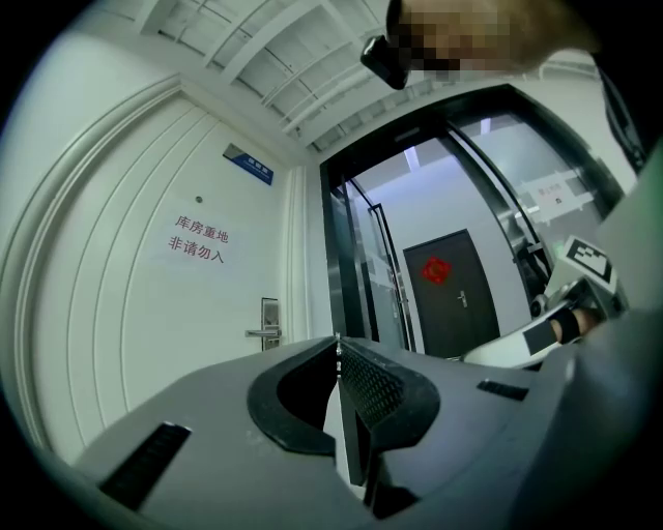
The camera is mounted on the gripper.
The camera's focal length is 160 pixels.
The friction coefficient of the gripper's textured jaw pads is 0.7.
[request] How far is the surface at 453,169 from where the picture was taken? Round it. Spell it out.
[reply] Three hundred one centimetres
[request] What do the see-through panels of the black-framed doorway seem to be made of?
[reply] Glass
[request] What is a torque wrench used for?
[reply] It is used to tighten a bolt or nut to a specific torque.
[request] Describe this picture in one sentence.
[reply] A wide-angle view past a gripper's dark jaws shows a white door with red Chinese writing on the left and, through an open glass doorway, a dark door with a red decoration.
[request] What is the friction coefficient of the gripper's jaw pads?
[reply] The friction coefficient of the jaw pads is 0.7.
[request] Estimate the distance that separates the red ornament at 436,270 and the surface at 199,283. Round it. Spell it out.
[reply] Three hundred forty-nine centimetres
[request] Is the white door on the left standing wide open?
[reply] No, it's closed.
